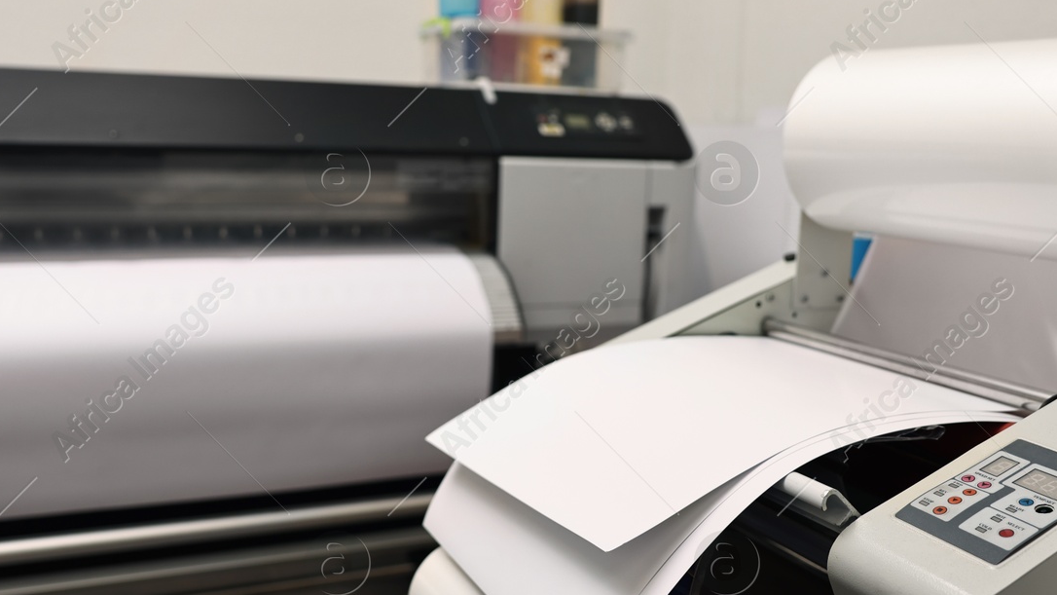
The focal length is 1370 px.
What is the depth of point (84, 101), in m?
1.675
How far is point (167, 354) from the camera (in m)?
1.546
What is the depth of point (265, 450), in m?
1.627
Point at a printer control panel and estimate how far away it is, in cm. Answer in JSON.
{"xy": [1006, 499], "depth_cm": 92.8}
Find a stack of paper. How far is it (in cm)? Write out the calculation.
Location: (645, 472)
Edge pixels: (449, 552), (996, 402)
Span in the image = √((996 - 449)² + (552 - 402)²) = 567 px
Actual span ≈ 46.2 cm
Depth = focal length · actual span / span in the image = 1370 · 46.2 / 567 = 111.6 cm
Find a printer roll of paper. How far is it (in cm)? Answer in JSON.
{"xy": [981, 142], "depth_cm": 113.7}
